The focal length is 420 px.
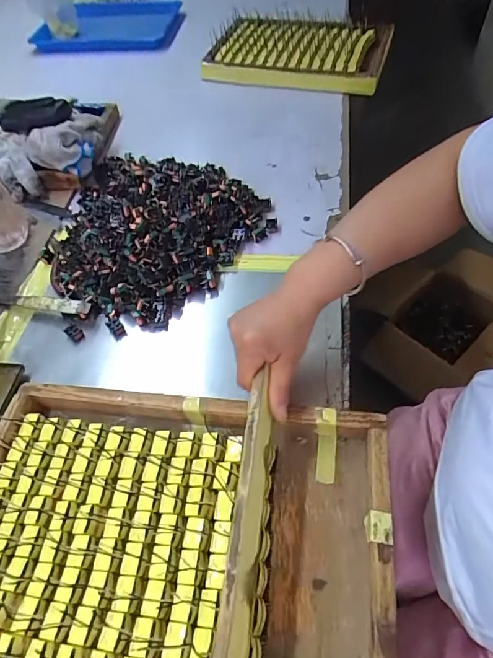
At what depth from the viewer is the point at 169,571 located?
0.32 metres

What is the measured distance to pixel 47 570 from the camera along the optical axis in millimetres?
329

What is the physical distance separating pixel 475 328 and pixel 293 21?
0.87 meters

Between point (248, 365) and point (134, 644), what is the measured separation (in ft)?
0.71

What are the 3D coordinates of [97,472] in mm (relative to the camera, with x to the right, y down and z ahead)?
(-133, 128, 371)

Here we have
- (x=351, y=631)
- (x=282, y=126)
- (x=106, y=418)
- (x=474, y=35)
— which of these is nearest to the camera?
(x=351, y=631)

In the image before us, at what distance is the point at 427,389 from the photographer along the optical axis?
3.493 ft

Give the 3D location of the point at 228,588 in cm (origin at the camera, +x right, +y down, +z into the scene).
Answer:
(-1.2, 17.1, 27.4)

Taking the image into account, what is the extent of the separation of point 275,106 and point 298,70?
0.07 metres

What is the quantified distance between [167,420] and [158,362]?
0.398 ft

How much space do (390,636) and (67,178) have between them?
0.68 meters

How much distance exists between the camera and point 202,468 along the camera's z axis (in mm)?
366

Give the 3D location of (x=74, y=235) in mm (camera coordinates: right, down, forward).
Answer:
(-244, -132, 590)

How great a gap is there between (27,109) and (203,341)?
441 millimetres

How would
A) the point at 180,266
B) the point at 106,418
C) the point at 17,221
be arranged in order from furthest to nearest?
the point at 17,221
the point at 180,266
the point at 106,418

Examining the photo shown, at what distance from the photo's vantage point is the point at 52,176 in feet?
2.10

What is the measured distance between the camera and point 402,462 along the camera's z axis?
435 mm

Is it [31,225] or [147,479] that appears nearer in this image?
[147,479]

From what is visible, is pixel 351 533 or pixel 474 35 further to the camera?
pixel 474 35

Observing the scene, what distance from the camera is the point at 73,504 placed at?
0.36m

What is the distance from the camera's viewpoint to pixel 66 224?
606 millimetres

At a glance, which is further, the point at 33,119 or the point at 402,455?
the point at 33,119

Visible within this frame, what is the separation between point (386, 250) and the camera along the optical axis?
0.37 meters
